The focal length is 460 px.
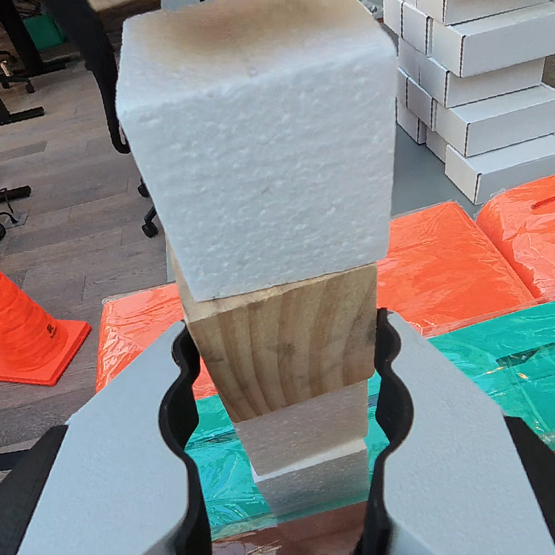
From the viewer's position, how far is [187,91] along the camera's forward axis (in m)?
0.08

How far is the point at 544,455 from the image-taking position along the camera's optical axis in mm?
78

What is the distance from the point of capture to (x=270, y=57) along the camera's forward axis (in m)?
0.09

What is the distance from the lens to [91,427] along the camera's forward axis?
0.09 metres

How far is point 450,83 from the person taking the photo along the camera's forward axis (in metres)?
0.75

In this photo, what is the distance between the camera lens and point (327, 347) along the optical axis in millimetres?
131

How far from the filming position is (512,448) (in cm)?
7.9

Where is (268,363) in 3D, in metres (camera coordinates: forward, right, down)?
(0.129, -0.002, 0.026)

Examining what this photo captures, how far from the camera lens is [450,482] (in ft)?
0.24

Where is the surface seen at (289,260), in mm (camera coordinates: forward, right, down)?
(109, 3, -2)

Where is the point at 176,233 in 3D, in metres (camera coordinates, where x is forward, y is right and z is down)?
(0.099, -0.020, -0.008)

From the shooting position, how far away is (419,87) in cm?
85.0
